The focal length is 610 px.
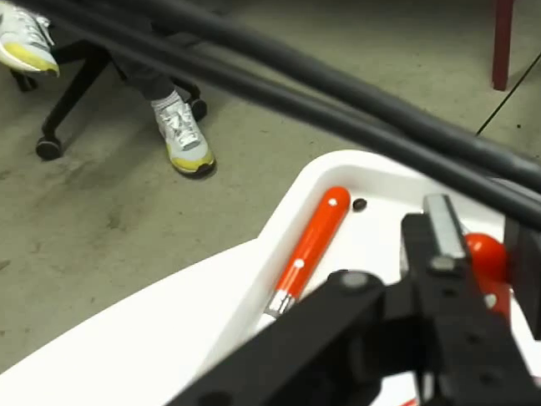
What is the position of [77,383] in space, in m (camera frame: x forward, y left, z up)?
(0.360, 0.103, -0.098)

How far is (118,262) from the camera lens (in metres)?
1.488

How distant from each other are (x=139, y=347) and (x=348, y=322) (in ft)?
0.914

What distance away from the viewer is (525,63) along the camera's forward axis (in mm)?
1697

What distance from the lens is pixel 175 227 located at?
152.4 centimetres

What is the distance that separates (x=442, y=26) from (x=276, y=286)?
1.775m

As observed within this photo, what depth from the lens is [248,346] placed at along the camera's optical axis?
10.4 cm

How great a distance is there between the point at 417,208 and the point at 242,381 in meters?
0.304

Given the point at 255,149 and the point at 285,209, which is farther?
the point at 255,149

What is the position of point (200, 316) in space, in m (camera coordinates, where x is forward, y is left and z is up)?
(0.369, 0.039, -0.065)

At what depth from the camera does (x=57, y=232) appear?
1.610 meters

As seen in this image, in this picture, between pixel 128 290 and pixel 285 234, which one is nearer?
pixel 285 234

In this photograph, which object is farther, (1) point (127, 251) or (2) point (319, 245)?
(1) point (127, 251)

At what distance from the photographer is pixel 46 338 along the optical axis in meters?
1.380

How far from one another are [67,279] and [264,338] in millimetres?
1463

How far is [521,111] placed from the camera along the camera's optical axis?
5.098ft

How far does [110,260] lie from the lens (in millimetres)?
1499

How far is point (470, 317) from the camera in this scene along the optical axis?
0.101m

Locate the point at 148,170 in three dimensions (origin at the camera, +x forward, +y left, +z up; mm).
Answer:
(1707, 320, 88)

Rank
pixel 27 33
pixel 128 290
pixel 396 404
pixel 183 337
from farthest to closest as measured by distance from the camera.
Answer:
1. pixel 128 290
2. pixel 27 33
3. pixel 183 337
4. pixel 396 404

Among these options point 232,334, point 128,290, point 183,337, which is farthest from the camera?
point 128,290

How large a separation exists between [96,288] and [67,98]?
2.050 feet

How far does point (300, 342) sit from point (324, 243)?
271mm
